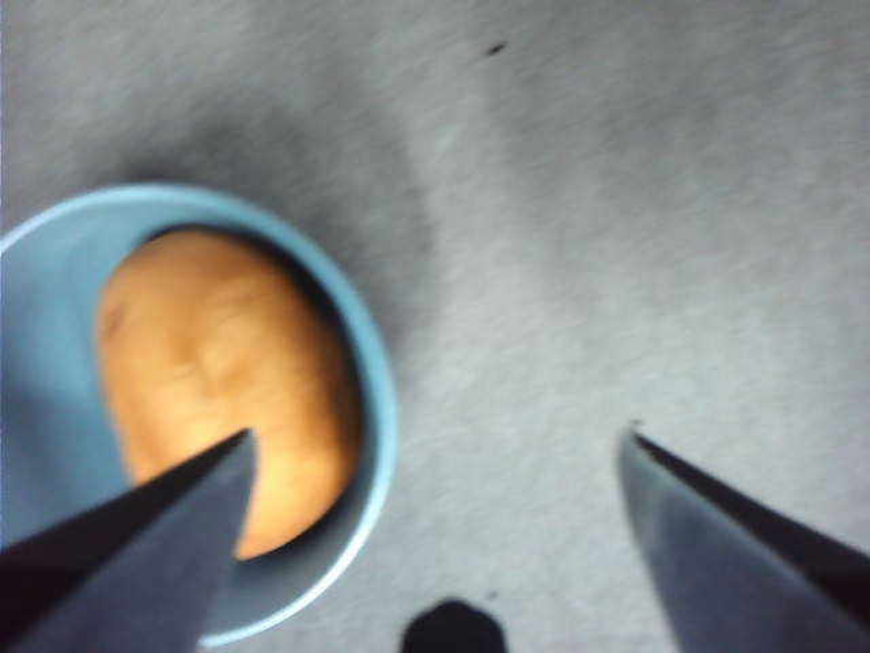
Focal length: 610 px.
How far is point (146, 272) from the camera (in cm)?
16.6
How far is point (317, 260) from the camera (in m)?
0.16
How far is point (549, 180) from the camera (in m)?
0.21
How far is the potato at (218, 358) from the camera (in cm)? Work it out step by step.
Real span: about 9.3 cm
Endpoints: (176, 231), (281, 546)
Apparent span = sqrt((281 - 176)^2 + (546 - 231)^2) = 332 px
Depth = focal length * real span / apparent span = 610 * 9.3 / 332 = 17.1 cm
